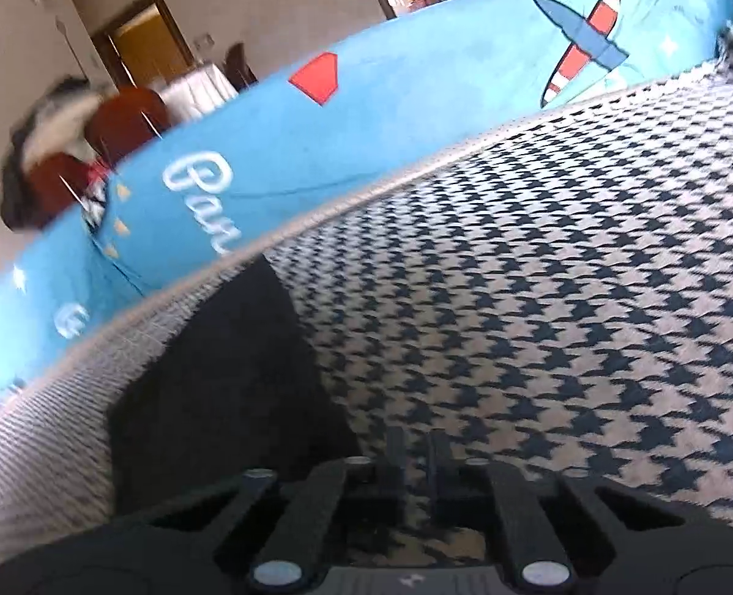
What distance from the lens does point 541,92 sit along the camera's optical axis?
1.485ft

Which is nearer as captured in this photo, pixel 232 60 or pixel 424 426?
pixel 424 426

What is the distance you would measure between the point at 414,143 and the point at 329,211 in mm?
120

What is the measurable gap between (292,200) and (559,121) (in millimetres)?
309

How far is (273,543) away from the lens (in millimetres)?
61

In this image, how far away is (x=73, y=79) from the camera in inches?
59.07

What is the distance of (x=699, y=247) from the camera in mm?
216

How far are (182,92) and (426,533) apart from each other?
83.14 inches

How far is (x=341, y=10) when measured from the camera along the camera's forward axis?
3.539 m

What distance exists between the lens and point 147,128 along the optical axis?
157.7 centimetres

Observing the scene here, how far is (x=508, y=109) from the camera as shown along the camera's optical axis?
46.3 centimetres

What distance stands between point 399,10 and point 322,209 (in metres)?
4.190

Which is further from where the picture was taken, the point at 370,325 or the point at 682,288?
the point at 370,325

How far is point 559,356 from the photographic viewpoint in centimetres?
21.4

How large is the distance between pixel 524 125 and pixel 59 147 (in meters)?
1.803

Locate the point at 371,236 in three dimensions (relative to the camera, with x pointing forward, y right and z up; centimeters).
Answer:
(40.1, 0.4, 5.3)

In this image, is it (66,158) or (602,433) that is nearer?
(602,433)

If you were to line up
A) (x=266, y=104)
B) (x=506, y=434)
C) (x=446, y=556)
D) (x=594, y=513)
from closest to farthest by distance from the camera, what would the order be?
(x=594, y=513), (x=446, y=556), (x=506, y=434), (x=266, y=104)

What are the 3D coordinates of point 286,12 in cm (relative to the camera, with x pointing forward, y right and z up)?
(351.1, -78.0, 258.4)

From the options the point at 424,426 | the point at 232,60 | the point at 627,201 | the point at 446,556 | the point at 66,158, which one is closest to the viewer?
the point at 446,556

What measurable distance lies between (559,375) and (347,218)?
304 millimetres

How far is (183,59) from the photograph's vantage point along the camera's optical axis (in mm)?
3669

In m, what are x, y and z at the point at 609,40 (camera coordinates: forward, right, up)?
(0.424, 0.277, 0.314)
